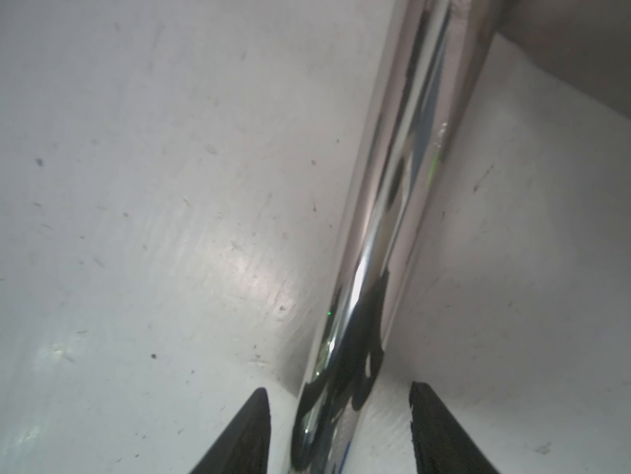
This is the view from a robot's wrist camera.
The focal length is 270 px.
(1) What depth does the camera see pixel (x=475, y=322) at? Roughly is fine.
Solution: 4 inches
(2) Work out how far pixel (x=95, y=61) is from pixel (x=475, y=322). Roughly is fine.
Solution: 6 inches
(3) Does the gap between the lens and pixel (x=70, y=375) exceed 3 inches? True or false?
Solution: true
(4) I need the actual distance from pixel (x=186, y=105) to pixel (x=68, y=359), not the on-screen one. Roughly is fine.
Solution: 4 inches
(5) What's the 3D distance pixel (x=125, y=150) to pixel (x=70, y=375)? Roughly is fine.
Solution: 4 inches
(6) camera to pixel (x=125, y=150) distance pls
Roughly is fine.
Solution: 4 inches
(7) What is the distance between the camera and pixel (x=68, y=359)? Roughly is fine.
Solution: 4 inches
